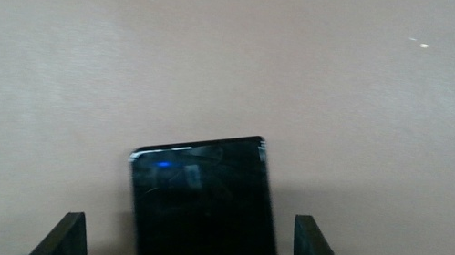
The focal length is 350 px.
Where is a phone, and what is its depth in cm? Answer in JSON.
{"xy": [205, 235], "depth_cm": 17.1}
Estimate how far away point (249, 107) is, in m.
0.202
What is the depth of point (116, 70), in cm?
19.6
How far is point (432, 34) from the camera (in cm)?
22.5
